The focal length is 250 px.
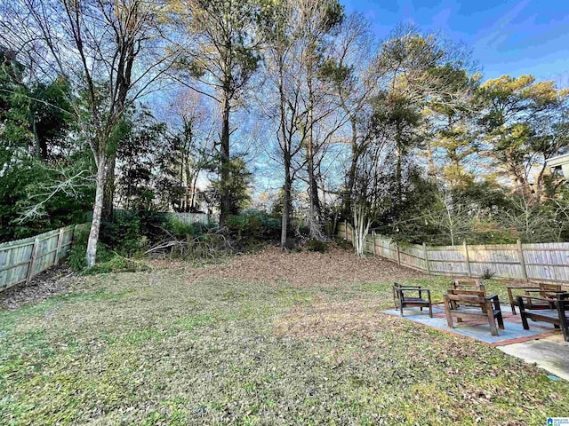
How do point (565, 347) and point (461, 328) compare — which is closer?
point (565, 347)

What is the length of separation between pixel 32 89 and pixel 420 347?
1438 cm

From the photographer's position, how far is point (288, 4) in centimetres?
1159

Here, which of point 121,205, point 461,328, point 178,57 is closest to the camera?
point 461,328

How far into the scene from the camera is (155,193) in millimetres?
13508

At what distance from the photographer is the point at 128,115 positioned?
38.1 feet

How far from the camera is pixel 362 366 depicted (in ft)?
8.61

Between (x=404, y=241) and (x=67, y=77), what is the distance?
570 inches

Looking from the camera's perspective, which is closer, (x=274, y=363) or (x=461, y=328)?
(x=274, y=363)

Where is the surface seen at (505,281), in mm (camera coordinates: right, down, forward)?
(6979, 2177, 8047)

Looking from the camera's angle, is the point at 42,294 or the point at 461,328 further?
the point at 42,294

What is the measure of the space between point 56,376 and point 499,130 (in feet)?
61.5

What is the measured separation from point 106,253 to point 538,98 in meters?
21.2

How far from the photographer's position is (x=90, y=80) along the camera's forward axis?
28.1ft

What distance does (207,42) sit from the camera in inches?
446

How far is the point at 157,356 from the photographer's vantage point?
293cm

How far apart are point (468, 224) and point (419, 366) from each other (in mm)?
9982

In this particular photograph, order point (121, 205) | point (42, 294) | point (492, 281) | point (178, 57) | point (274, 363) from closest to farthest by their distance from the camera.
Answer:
point (274, 363) → point (42, 294) → point (492, 281) → point (178, 57) → point (121, 205)

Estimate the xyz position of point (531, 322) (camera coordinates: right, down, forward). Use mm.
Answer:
(3783, 1684, 3906)

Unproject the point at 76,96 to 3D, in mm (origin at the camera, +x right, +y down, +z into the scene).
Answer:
(-7825, -4407, 9602)

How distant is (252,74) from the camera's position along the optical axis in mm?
12336

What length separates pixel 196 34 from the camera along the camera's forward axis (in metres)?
10.5

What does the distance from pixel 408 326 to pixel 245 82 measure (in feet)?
40.8
